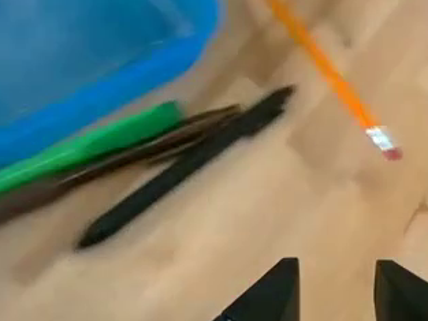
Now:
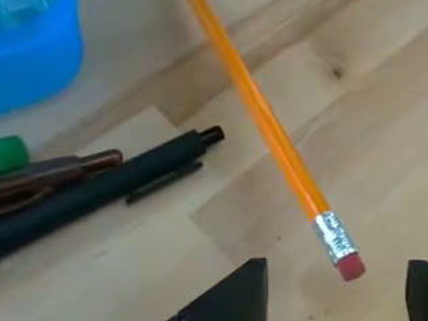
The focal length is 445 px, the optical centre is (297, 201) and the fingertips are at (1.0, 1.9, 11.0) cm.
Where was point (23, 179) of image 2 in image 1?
[189, 126]
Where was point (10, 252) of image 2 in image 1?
[193, 172]
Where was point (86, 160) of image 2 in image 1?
[220, 112]
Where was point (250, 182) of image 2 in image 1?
[318, 114]
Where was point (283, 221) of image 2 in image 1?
[343, 137]
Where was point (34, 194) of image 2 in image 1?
[198, 135]
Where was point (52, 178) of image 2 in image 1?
[207, 123]
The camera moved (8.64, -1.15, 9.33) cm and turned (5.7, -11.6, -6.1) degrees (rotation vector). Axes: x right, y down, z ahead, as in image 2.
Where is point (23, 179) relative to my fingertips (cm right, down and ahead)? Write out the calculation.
In image 1: (189, 126)
Lens distortion: small
Without the rotation = (189, 126) rotated by (-5.7, 11.6, 6.1) degrees = (288, 166)
Parallax in x = 288 - 23 = 265 px
Pixels from centre = 288 - 297 = -9 px
Depth = (focal length × move right - pixels from centre × move ahead) / parallax = (445 × 8.64 - (-9) × 9.33) / 265 = (3844.8 - (-83.97)) / 265 = 3928.77 / 265 = 14.8 cm
Right of the camera = (x - centre x) × depth / focal length = (23 - 297) × 14.8 / 445 = -9.1 cm
Down from the camera = (y - centre y) × depth / focal length = (179 - 201) × 14.8 / 445 = -0.7 cm
From the fingertips = (right, down, depth) - fingertips = (-9.1, -0.7, 14.8) - (1.0, 1.9, 11.0) = (-10.1, -2.6, 3.8) cm
If I closed now, would that point be between the fingertips? no
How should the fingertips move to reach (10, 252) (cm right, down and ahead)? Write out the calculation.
In image 1: (193, 172)
Lens distortion: small
Without the rotation = (193, 172) rotated by (-5.7, 11.6, 6.1) degrees = (286, 211)
Parallax in x = 286 - 10 = 276 px
Pixels from centre = 286 - 297 = -11 px
Depth = (focal length × move right - pixels from centre × move ahead) / parallax = (445 × 8.64 - (-11) × 9.33) / 276 = (3844.8 - (-102.63)) / 276 = 3947.43 / 276 = 14.3 cm
Right of the camera ≈ -9.4 cm
Down from the camera ≈ 1.7 cm
From the fingertips = (right, down, depth) - fingertips = (-9.4, 1.7, 14.3) - (1.0, 1.9, 11.0) = (-10.4, -0.2, 3.3) cm
If I closed now, would that point be between the fingertips? no
